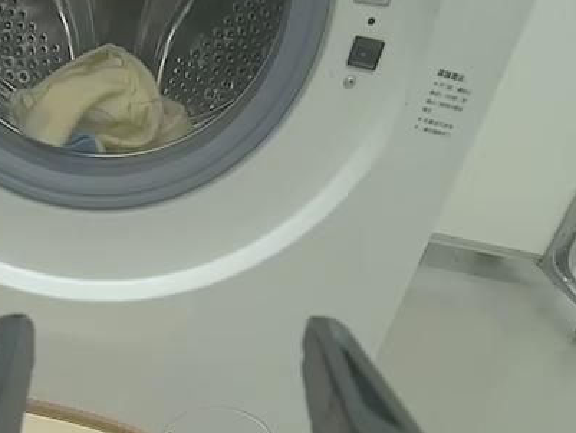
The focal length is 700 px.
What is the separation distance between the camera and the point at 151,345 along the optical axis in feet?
2.01

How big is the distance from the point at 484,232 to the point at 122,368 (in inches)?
38.86

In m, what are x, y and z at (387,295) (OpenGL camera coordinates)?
(0.083, -0.069, -0.615)

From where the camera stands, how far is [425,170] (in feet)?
1.87

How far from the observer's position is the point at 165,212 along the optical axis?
581 millimetres

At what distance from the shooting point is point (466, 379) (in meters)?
1.13

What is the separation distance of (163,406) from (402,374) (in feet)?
1.76

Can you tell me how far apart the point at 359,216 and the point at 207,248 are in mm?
129

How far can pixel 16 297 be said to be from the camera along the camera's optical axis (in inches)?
22.42

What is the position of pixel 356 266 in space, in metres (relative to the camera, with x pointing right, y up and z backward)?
(0.056, -0.044, -0.601)

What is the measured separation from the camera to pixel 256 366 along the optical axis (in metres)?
0.64

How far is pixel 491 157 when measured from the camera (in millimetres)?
1361

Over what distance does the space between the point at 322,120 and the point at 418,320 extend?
77.7 centimetres

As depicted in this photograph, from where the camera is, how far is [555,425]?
1.09m

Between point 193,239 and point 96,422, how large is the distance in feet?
0.59

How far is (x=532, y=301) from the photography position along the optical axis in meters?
1.50

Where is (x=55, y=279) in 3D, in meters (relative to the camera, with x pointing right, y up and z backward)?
(-0.204, -0.055, -0.588)
